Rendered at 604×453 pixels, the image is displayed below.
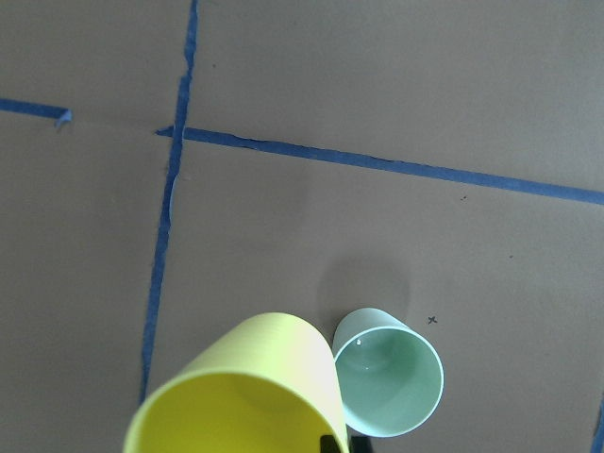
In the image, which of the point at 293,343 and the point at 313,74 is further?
the point at 313,74

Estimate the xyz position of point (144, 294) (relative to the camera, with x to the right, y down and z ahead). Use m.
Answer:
(-0.134, 0.059, 0.369)

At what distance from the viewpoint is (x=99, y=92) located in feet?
1.167

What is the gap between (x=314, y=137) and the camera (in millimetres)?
359

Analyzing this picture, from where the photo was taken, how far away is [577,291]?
37.0cm

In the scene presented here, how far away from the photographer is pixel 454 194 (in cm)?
36.3

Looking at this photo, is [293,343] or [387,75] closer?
[293,343]

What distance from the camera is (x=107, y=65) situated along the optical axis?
354mm

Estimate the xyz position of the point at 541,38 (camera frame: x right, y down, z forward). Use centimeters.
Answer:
(19.3, -15.2, 35.3)

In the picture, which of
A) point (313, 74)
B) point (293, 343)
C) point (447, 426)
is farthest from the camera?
point (447, 426)

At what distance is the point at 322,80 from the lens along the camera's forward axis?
13.97 inches

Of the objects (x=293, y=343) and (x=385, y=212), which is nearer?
(x=293, y=343)

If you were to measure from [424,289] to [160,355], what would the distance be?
9.10 inches

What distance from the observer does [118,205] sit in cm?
36.3

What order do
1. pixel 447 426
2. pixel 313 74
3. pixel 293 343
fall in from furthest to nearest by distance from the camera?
1. pixel 447 426
2. pixel 313 74
3. pixel 293 343

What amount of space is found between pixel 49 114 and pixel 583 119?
17.28 inches

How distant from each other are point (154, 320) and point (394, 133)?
25.5 cm

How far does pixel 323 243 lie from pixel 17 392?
0.964ft

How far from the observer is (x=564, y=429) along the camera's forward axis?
38.0 cm

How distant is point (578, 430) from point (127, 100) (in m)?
0.477

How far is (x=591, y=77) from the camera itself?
355 millimetres

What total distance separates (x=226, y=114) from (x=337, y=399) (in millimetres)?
255

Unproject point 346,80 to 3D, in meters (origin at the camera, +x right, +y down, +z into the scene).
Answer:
(0.036, -0.118, 0.355)
